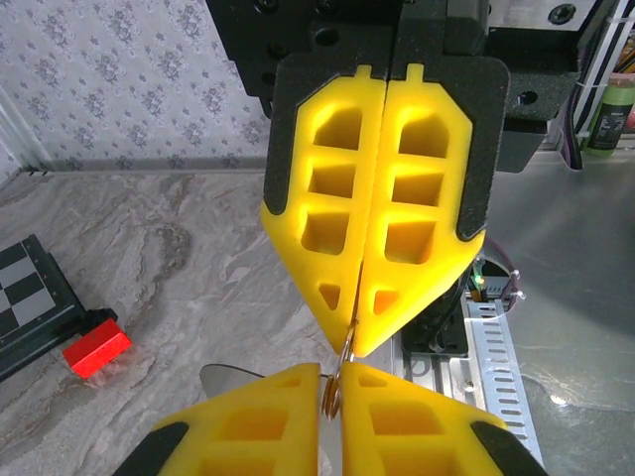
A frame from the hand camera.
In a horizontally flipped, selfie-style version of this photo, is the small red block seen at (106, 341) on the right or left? right
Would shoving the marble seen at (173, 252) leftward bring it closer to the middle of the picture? no
